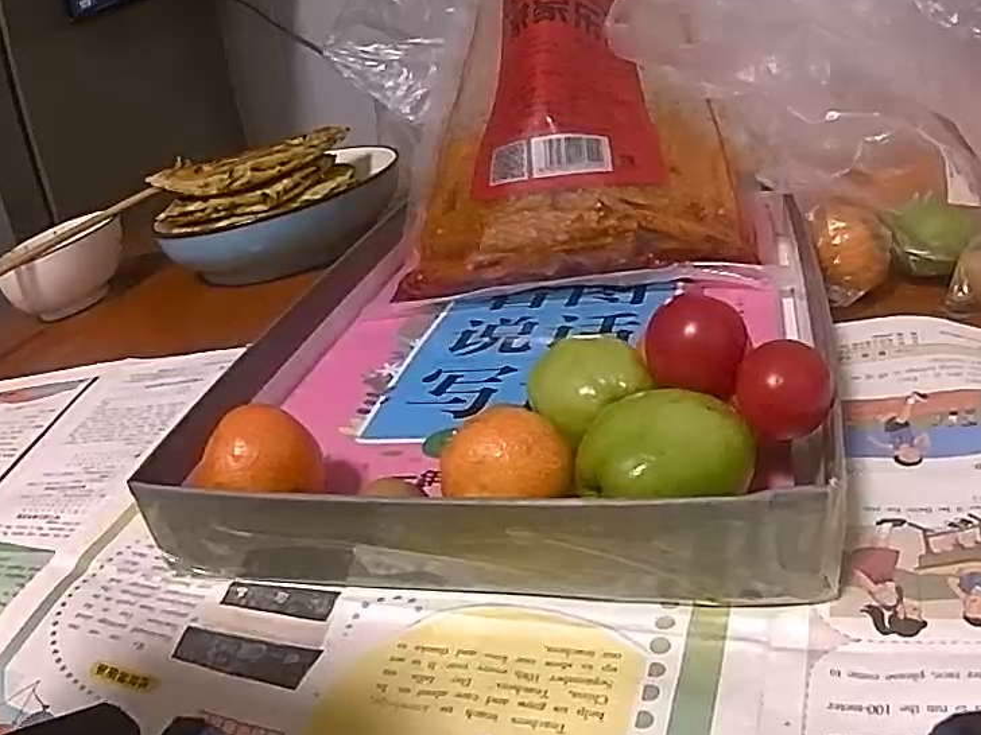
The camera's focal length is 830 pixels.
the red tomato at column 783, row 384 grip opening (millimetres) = 29
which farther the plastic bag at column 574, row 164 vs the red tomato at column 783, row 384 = plastic bag
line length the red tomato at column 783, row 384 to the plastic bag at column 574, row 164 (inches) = 8.1
